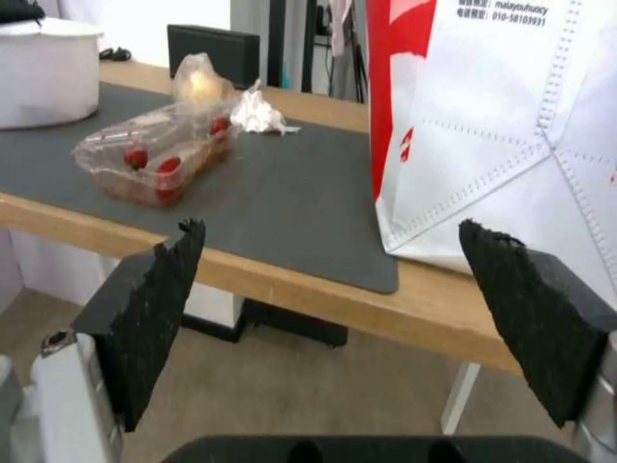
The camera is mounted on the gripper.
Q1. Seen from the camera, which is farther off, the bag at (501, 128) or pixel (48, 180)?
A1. pixel (48, 180)

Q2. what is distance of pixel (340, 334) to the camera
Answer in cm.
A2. 133.7 centimetres

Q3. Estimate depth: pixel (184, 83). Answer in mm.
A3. 527 millimetres

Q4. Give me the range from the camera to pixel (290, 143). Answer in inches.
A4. 20.0 inches

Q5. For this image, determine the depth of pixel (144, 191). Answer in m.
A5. 0.304 metres

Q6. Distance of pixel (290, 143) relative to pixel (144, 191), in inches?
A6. 10.0 inches

